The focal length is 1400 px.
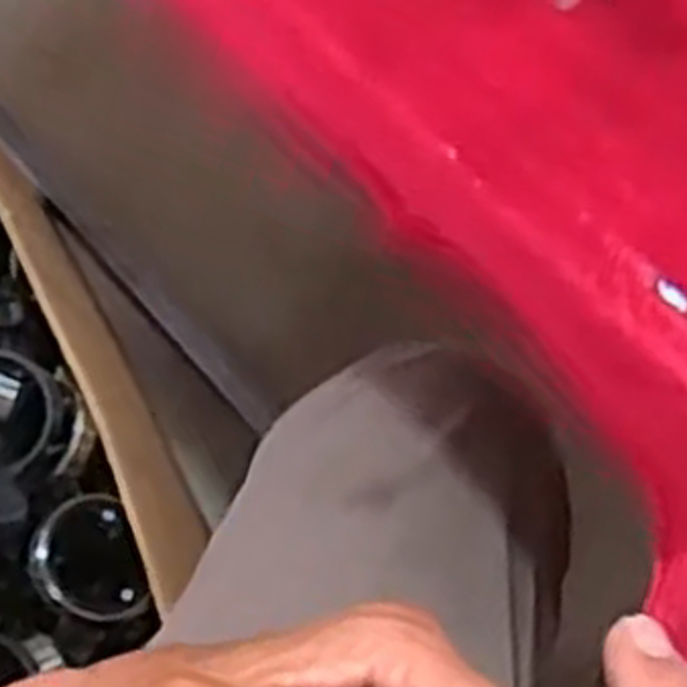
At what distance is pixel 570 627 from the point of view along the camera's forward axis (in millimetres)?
625

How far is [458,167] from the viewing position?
398mm

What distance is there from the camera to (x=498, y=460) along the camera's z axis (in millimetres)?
564

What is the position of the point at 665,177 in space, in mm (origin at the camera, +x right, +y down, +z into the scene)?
(91, -47, 392)

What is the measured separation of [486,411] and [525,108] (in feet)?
0.631

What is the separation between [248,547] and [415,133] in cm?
22.3

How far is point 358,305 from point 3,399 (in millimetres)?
301

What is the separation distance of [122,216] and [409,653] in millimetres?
887

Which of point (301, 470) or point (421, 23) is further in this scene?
point (301, 470)

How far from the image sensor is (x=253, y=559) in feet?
1.836

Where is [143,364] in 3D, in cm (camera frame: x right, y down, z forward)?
(-14.8, 1.6, 105.3)

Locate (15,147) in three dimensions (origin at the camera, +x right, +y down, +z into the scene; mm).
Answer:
(-243, -146, 1058)

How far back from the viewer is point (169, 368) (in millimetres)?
1055

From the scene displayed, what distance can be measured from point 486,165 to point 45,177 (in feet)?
2.311

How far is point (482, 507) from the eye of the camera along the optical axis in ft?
1.814

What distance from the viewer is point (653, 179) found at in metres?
0.391

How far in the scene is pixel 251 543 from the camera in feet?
1.855

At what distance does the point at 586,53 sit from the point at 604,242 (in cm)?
6.5

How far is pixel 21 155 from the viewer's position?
1057 millimetres
